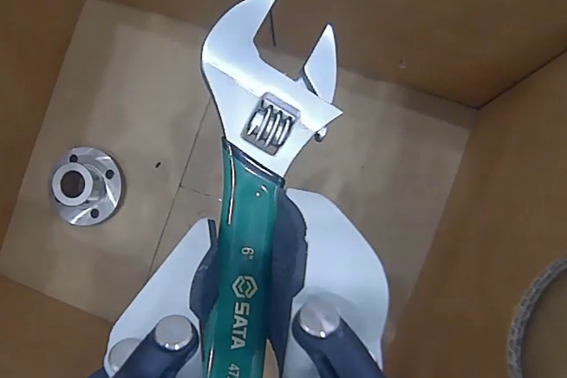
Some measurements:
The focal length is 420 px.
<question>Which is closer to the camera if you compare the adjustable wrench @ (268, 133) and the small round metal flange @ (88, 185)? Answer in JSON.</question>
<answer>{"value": "adjustable wrench"}</answer>
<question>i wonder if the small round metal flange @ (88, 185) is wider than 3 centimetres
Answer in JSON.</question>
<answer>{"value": true}</answer>
